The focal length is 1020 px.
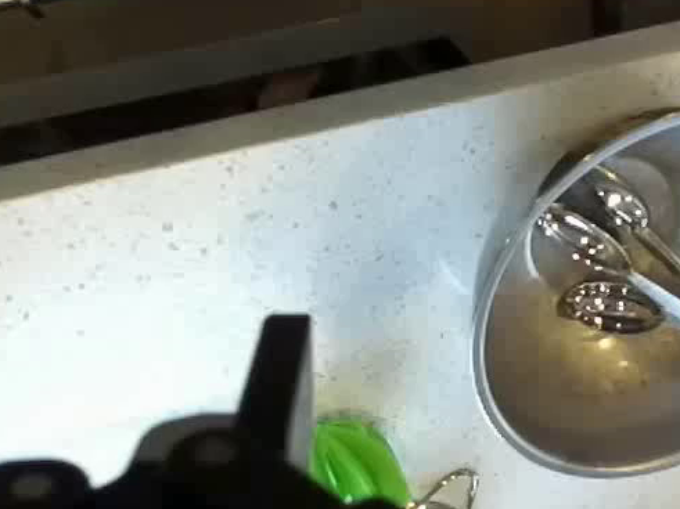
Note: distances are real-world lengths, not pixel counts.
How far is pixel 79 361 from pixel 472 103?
0.216 meters

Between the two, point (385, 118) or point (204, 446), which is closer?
point (204, 446)

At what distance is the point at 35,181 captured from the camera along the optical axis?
43.7 centimetres

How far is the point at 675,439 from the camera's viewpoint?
1.668 feet

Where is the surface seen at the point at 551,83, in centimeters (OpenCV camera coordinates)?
(9.7, -7.8, 45.8)

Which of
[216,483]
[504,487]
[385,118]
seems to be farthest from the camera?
[504,487]

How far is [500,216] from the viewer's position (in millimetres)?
490

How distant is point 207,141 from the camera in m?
0.451

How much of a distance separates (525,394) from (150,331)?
188mm

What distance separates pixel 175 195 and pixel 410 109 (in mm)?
111

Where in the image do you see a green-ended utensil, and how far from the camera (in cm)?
(355,457), 51.3 cm

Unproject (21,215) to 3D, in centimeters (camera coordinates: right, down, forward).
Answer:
(-13.2, -1.7, 43.1)

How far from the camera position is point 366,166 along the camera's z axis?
457 millimetres

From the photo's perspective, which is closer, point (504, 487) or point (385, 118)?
point (385, 118)

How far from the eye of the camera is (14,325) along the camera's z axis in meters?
0.456

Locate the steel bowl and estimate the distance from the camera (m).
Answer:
(675,407), 0.515 m

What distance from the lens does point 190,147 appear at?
0.447 metres

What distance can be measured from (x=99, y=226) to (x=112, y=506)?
33.8 centimetres

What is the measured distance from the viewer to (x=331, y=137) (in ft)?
1.465
